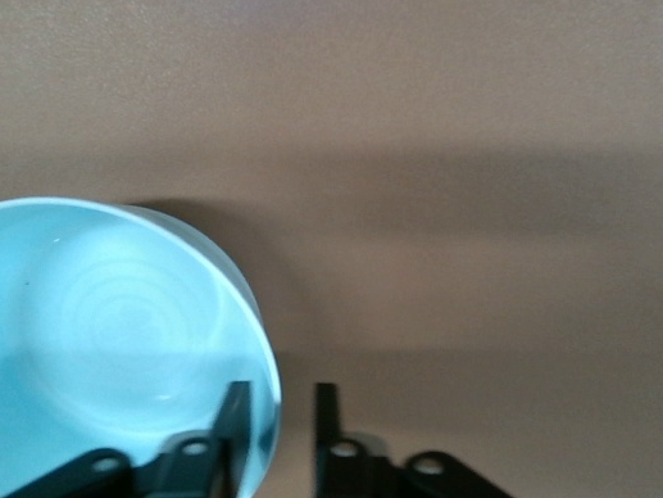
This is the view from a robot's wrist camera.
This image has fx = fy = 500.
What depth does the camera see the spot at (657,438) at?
199 millimetres

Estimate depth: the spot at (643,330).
186 millimetres

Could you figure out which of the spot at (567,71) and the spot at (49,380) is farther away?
The spot at (49,380)

